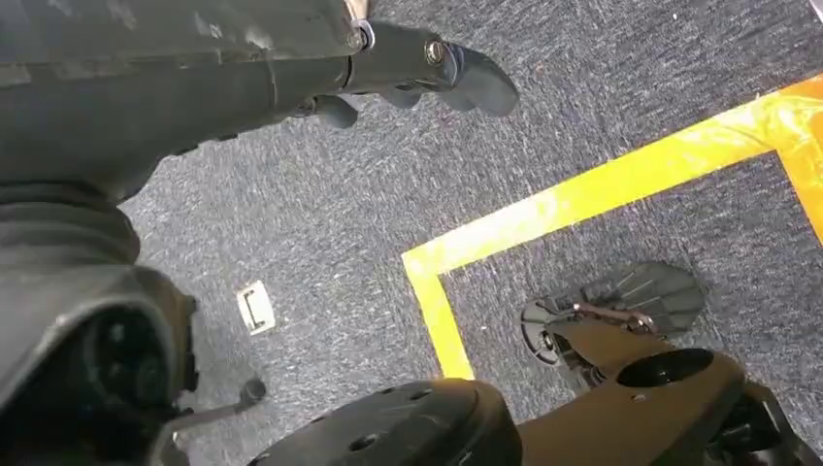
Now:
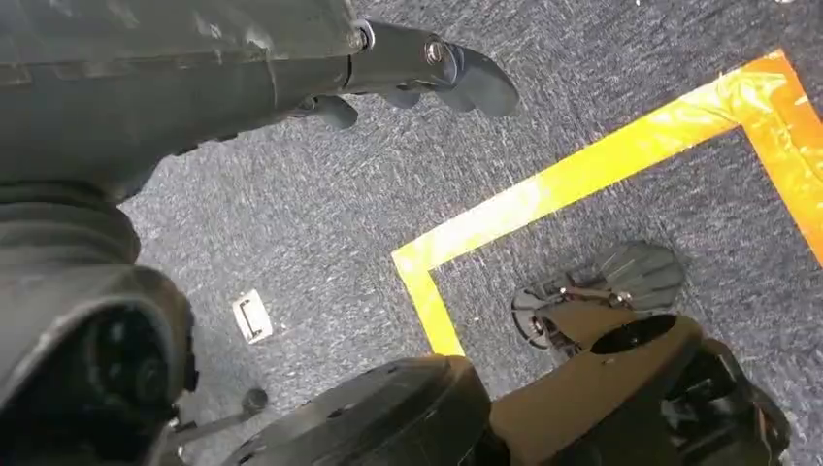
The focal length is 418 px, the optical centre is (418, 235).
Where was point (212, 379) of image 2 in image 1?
[211, 367]
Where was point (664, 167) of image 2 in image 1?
[690, 188]
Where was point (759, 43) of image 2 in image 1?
[801, 66]
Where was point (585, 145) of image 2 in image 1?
[609, 159]
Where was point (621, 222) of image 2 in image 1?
[641, 241]
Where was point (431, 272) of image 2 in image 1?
[440, 277]
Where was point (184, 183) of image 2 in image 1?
[197, 169]
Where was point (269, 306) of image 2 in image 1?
[273, 298]
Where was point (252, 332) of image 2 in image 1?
[255, 323]
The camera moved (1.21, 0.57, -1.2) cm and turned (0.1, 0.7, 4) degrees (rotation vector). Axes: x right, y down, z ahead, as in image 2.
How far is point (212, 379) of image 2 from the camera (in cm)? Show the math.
Match in image 1: (211, 367)
Lens distortion: small
With the camera's turn undone = (211, 367) rotated by (-0.1, -0.7, -4) degrees = (214, 383)
Disparity in y = 383 − 379 = 4 px, too small to triangulate
Estimated depth ≈ 115.2 cm
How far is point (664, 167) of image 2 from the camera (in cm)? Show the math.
Match in image 1: (690, 188)
Lens distortion: small
With the camera's turn undone = (690, 188) rotated by (-0.1, -0.7, -4) degrees = (679, 171)
Disparity in x = 679 − 664 = 15 px
Pixels from centre = 679 − 418 = 261 px
Depth = (focal length × move right − pixels from centre × move ahead) / disparity = (418 × 1.21 − 261 × (-1.2)) / 15 = (505.78 − (-313.2)) / 15 = 818.98 / 15 = 54.6 cm
